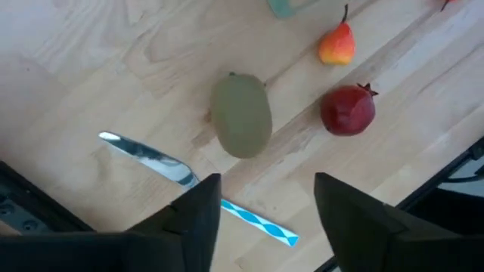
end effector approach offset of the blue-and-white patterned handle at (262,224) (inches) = 4.6
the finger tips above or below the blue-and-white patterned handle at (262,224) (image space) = above
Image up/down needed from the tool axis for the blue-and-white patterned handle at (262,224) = down
